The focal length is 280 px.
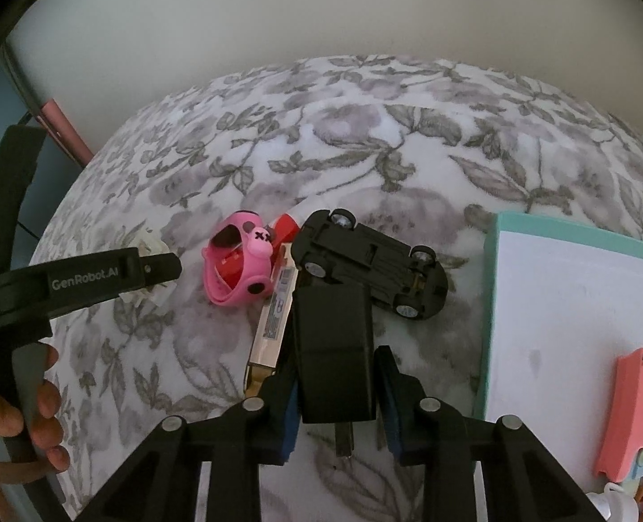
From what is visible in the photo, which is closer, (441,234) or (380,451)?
(380,451)

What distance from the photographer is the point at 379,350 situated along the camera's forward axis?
104 mm

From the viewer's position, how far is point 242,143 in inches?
9.85

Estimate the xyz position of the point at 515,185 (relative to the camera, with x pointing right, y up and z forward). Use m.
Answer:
(0.129, 0.054, 0.147)

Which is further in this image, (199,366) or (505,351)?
(199,366)

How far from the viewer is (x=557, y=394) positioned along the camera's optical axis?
83 mm

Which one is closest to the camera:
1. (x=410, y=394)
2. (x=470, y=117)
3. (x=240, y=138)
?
(x=410, y=394)

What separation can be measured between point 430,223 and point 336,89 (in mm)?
207

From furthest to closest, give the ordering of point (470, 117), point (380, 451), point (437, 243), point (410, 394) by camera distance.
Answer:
1. point (470, 117)
2. point (437, 243)
3. point (380, 451)
4. point (410, 394)

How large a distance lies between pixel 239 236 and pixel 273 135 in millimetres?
117

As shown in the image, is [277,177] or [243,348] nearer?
[243,348]

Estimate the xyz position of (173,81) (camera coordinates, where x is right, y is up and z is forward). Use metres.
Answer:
(-0.361, 0.440, 0.489)

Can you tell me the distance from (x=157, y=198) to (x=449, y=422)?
0.939 ft

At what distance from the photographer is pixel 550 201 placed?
0.13 metres

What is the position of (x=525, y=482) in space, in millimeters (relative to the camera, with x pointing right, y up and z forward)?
(46, -50, 34)

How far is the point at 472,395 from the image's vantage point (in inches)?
3.98

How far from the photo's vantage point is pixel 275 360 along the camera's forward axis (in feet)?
0.38

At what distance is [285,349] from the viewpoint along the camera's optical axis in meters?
0.12

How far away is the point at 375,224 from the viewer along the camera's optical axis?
159 millimetres

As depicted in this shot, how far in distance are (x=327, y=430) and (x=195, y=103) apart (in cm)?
49.1

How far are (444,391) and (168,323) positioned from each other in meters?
0.17

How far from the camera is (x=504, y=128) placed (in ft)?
0.52

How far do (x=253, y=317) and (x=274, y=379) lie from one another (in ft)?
0.22
